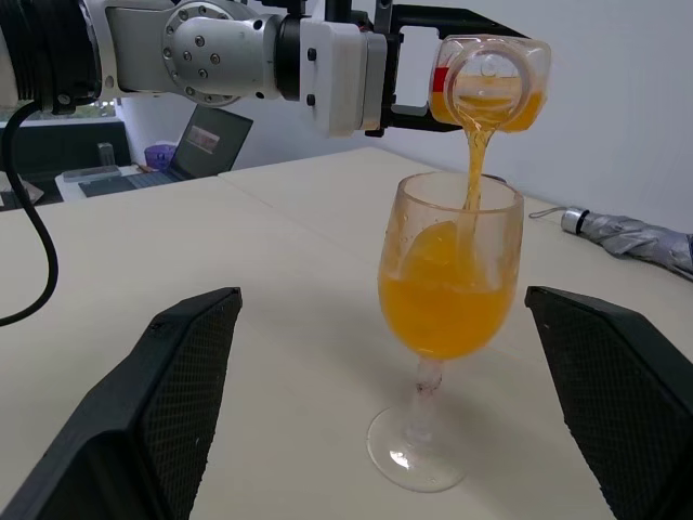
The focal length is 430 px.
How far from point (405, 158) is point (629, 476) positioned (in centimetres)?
80.7

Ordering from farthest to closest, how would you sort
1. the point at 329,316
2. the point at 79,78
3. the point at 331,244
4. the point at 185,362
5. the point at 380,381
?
the point at 331,244, the point at 329,316, the point at 380,381, the point at 79,78, the point at 185,362

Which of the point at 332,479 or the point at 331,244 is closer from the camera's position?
the point at 332,479

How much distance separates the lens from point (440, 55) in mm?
184

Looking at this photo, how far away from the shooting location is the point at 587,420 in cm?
7.8

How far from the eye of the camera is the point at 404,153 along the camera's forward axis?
839 millimetres

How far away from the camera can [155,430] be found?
60 millimetres

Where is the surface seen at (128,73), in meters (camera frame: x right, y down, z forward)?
(-0.120, -0.107, 0.240)

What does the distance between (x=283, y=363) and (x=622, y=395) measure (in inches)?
10.76

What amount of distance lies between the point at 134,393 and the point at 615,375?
76 millimetres

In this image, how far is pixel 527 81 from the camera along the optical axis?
169 millimetres

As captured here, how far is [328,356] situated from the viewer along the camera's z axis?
1.080 feet

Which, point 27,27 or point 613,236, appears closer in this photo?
point 27,27

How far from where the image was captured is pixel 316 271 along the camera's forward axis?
44.3 cm

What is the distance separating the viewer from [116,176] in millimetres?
1044

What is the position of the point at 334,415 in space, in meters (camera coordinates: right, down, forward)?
(-0.004, 0.101, 0.281)

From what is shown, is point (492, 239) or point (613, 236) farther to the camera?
point (613, 236)

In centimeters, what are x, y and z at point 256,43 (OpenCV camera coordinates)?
(-4.4, -11.4, 22.3)

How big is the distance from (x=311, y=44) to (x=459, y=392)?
24.0 cm

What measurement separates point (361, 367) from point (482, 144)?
19.3 centimetres

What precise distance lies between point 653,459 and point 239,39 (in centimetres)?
24.0

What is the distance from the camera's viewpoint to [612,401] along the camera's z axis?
72 millimetres

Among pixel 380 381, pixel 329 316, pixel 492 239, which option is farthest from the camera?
pixel 329 316
